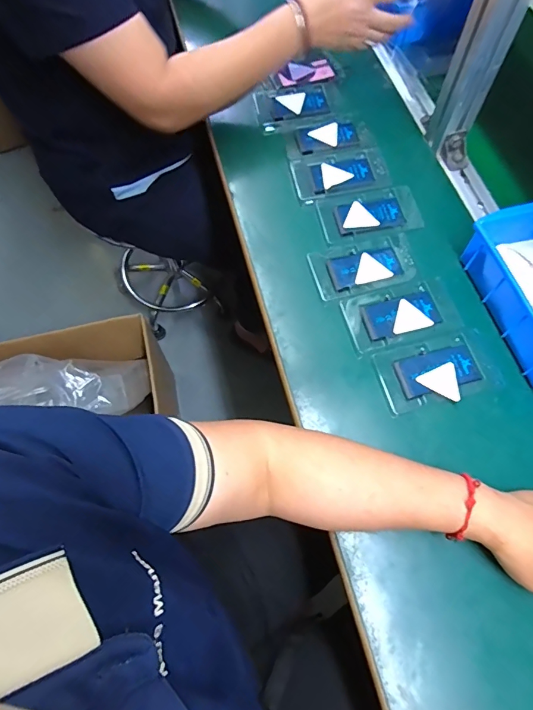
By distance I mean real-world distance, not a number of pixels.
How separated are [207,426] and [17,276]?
151.9cm

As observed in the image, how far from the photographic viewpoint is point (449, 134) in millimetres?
563

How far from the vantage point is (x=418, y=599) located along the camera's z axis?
0.381 meters

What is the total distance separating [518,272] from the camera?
1.623 ft

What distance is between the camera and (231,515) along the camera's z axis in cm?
36.7

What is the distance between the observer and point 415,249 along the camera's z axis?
1.718 feet

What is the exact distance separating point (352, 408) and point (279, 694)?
0.315 meters

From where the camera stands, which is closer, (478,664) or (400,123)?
(478,664)

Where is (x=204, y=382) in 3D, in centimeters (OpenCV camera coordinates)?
(-19.5, 8.8, 133.4)

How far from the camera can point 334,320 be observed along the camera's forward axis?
1.632ft

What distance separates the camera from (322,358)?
484 millimetres

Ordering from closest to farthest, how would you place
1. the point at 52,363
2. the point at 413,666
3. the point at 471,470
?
the point at 413,666
the point at 471,470
the point at 52,363

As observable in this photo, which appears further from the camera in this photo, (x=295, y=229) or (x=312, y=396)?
(x=295, y=229)

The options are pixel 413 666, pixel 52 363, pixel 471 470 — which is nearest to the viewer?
pixel 413 666

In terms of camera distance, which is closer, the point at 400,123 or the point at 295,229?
the point at 295,229

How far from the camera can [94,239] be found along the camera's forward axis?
160.2cm

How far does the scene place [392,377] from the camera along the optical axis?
0.465 m

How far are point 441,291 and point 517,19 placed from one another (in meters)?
0.290

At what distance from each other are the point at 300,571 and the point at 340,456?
259 mm

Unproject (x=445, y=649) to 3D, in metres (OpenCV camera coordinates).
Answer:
(0.158, 0.259, 0.371)

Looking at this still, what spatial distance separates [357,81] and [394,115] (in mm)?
84

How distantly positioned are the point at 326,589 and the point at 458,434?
322 millimetres

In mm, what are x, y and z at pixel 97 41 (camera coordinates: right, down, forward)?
(-194, -360, 482)
